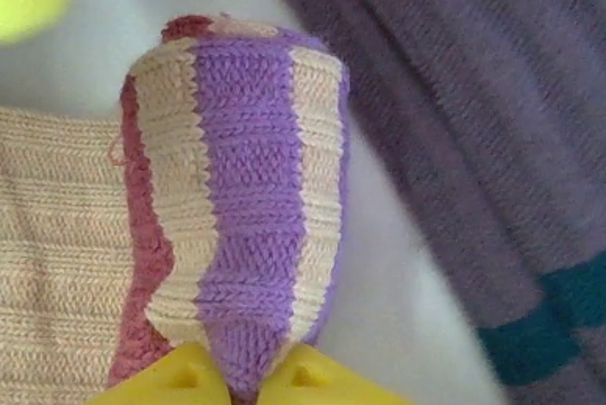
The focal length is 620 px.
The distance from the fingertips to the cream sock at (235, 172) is 3.3 centimeters.
